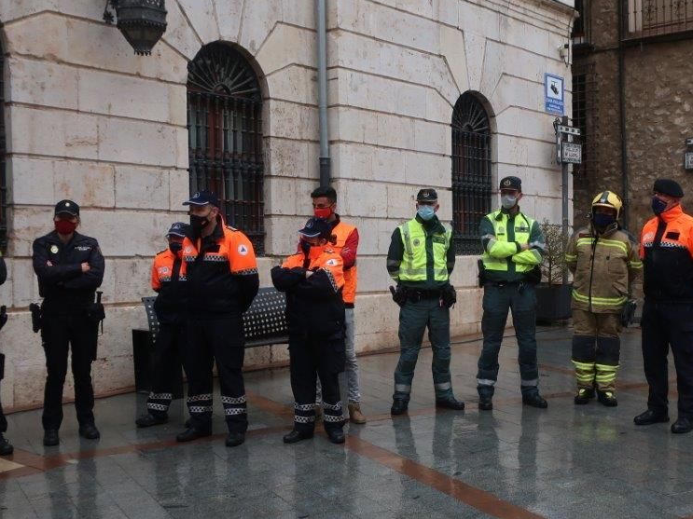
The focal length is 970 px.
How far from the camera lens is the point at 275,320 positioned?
9542 millimetres

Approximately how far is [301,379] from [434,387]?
2.01m

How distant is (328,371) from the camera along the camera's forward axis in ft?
23.1

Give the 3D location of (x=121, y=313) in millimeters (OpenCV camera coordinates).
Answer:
(-2128, 518, 9436)

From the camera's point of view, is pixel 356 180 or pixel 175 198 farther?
pixel 356 180

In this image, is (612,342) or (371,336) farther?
(371,336)

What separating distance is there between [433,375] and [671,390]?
7.80ft

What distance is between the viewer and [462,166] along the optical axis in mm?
13660

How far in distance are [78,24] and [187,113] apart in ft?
4.82

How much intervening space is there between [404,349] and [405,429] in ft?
2.75

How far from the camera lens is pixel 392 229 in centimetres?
1227

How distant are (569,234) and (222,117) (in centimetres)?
655

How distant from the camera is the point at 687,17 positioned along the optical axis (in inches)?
759

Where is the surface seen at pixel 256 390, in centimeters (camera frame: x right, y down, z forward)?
(-86, 126, 936)

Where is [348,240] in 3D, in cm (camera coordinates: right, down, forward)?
(2, -14, 729)

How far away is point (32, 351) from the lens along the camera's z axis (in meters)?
8.65

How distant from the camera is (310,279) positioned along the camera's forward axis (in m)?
7.03

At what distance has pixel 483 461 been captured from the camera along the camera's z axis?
6.26 m

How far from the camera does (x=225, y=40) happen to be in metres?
10.5

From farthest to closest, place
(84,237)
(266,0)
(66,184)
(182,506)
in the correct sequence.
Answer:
(266,0)
(66,184)
(84,237)
(182,506)

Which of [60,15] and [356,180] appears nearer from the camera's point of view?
[60,15]

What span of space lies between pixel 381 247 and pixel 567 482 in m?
6.49

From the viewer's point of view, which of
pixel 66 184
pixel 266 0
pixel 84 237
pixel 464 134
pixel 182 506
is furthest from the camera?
pixel 464 134
